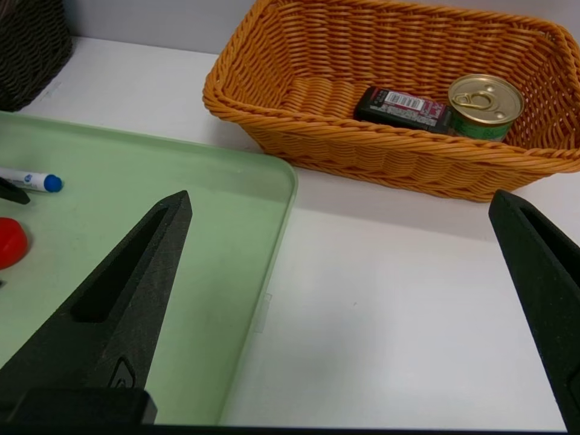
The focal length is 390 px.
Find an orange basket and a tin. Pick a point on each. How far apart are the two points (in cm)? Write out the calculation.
Orange basket: pixel (314, 49), depth ≈ 41.9 cm
Tin: pixel (486, 100), depth ≈ 35.4 cm
Offset in the image plane ≈ 17.1 cm
Depth offset = 41.9 - 35.4 = 6.5 cm
Total distance = sqrt(offset in the image plane^2 + depth offset^2) = sqrt(17.1^2 + 6.5^2) = 18.3 cm
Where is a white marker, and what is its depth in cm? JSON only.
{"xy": [29, 180], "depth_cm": 34.1}
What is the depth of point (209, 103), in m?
0.297
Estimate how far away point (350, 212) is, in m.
0.341
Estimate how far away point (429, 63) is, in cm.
39.9
